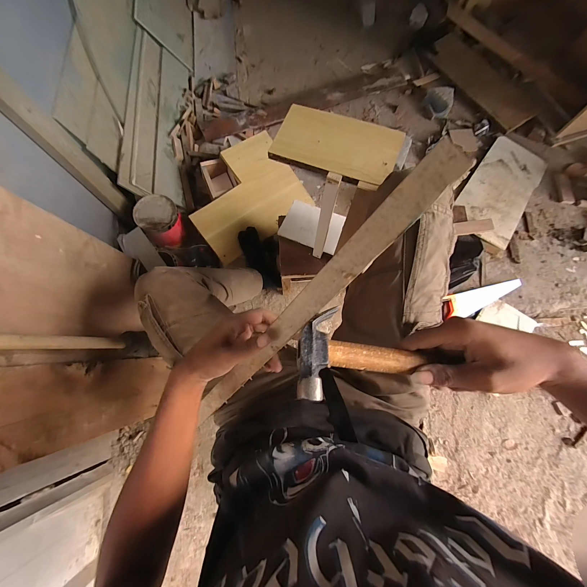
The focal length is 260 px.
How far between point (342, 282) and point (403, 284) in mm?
179

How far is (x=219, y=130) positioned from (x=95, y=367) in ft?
3.581

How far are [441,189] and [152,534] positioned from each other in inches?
18.04

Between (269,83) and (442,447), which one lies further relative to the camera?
(269,83)

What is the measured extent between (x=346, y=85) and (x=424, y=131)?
464 millimetres

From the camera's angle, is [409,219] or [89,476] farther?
[89,476]

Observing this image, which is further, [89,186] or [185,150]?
[185,150]

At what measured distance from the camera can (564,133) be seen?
1.187m

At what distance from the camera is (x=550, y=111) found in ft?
4.164

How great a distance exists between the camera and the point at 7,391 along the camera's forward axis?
0.474m

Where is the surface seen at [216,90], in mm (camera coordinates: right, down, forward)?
(-392, -1038, 1319)

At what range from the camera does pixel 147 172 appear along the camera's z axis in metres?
1.014

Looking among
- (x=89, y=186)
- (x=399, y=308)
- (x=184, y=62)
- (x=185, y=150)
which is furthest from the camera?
(x=184, y=62)

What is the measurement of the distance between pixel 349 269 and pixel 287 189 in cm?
93.2

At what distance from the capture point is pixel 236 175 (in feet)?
3.397

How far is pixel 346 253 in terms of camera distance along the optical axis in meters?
0.231

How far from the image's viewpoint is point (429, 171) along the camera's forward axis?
182 mm

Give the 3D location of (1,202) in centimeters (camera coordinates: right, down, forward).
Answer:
(-61.3, -19.2, 54.0)

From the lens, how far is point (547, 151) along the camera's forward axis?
1221mm

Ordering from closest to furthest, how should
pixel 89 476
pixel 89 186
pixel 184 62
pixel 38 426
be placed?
pixel 38 426, pixel 89 476, pixel 89 186, pixel 184 62

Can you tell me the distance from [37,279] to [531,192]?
177.4 cm

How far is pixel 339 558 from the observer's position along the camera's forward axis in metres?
0.197

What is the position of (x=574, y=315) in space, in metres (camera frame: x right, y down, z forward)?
(1.110, 0.087, 1.016)
